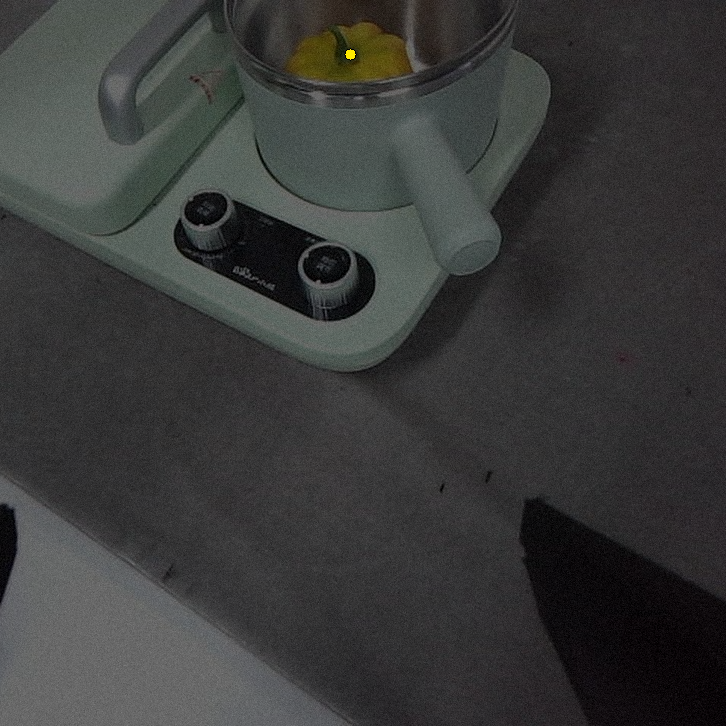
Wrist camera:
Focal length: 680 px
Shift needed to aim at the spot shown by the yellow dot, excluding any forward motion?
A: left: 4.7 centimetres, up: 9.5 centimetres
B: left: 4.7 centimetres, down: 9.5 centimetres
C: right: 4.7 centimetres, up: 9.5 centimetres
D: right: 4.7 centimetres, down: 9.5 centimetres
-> C
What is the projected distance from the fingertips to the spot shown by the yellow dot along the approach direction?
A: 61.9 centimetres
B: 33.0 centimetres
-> B
